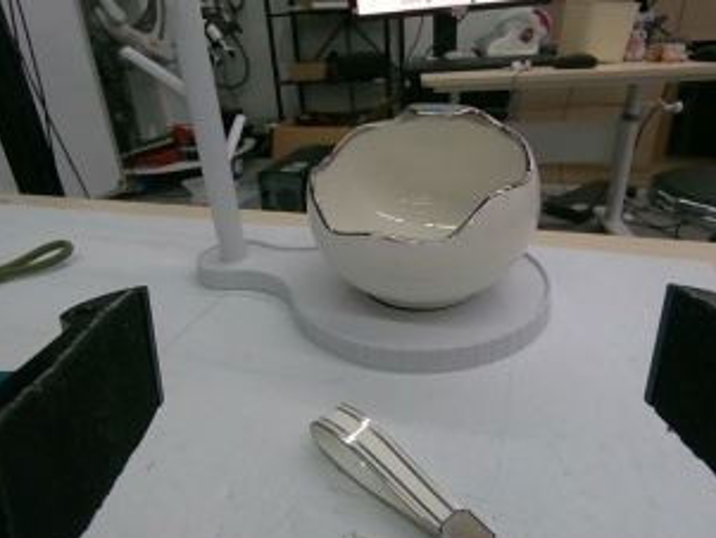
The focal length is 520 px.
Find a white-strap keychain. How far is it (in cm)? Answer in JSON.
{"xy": [360, 446], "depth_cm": 21.3}
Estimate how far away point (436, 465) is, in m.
0.222
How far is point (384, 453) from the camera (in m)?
0.209
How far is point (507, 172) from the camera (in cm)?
30.9
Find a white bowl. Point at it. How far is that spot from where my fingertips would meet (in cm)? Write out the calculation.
Where the fingertips would meet: pixel (387, 324), depth ≈ 11.2 cm
White bowl: pixel (426, 184), depth ≈ 35.1 cm
Ahead = object depth - fingertip depth = 35.1 - 11.2 = 23.9 cm
Right of the fingertips ≈ 4.6 cm
Down from the fingertips ≈ -7.8 cm
Straight-line distance = sqrt(ahead^2 + right^2 + down^2) = sqrt(23.9^2 + 4.6^2 + (-7.8)^2) = 25.6 cm
